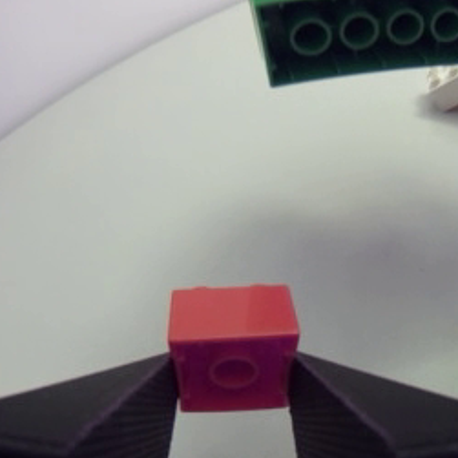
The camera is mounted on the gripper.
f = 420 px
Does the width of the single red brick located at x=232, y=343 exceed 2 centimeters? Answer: Yep
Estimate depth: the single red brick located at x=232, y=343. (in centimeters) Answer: Roughly 10.2 centimeters
